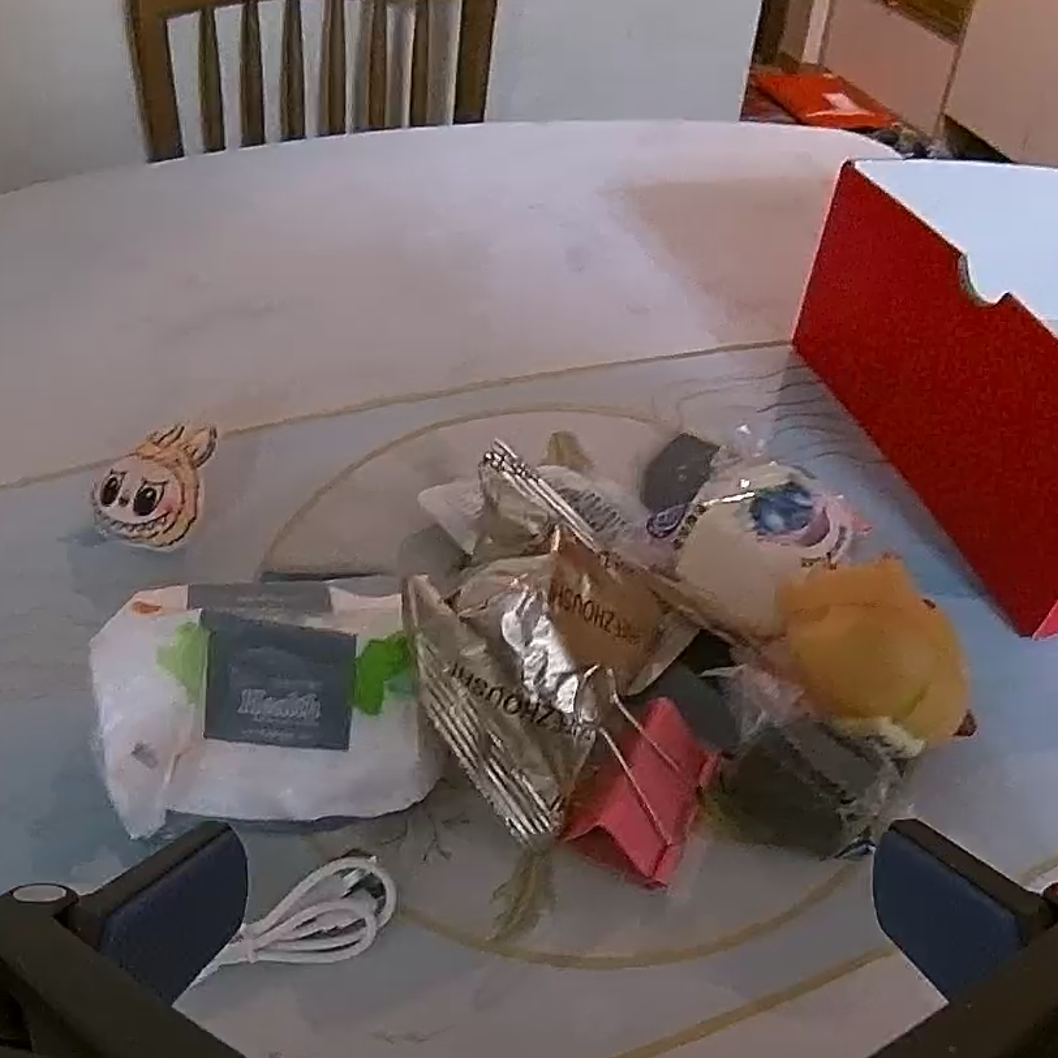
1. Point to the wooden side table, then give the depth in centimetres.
I don't see a wooden side table.
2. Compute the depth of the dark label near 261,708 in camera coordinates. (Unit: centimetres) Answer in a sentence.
The depth of the dark label near 261,708 is 27.9 centimetres.
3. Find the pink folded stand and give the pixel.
639,796
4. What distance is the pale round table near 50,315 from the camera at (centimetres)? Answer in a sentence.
The distance between the lens and the pale round table near 50,315 is 45.0 centimetres.
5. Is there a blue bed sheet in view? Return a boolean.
False
